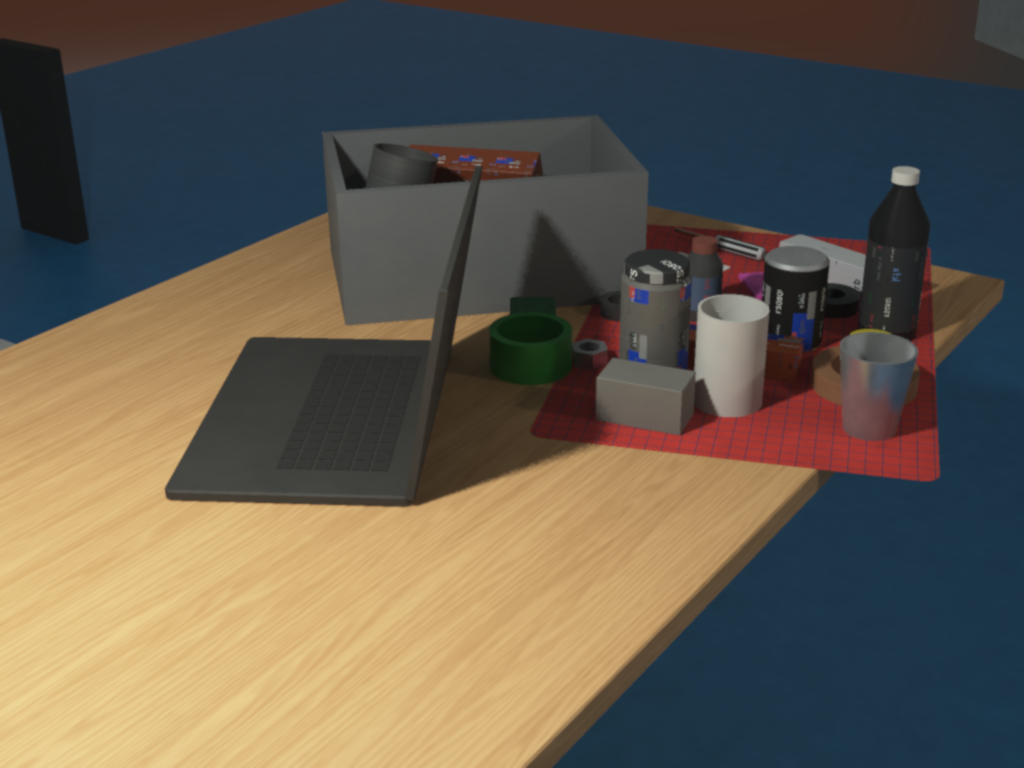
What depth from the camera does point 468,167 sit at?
5.950ft

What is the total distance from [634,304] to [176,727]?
67.8 cm

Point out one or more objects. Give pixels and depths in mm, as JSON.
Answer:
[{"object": "bottle", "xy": [895, 259], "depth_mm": 1612}]

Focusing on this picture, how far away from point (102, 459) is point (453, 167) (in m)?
0.629

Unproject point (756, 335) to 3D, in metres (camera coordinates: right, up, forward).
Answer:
(0.256, 0.051, 1.464)

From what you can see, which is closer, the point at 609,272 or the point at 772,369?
the point at 772,369

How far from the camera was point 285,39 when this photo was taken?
6783mm

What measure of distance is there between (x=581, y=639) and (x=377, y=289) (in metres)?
0.682

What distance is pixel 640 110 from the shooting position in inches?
220.36

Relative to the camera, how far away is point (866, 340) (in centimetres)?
146.7

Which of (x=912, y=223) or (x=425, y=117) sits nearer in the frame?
(x=912, y=223)

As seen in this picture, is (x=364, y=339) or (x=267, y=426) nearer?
(x=267, y=426)

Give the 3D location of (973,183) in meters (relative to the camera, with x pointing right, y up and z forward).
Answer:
(1.566, 0.681, 4.748)

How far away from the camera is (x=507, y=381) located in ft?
5.182

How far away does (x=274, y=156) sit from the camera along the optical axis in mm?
5096

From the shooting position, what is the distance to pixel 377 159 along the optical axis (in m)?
1.700

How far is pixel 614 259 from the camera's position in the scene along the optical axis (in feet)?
5.750

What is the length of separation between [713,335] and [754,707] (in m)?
1.068
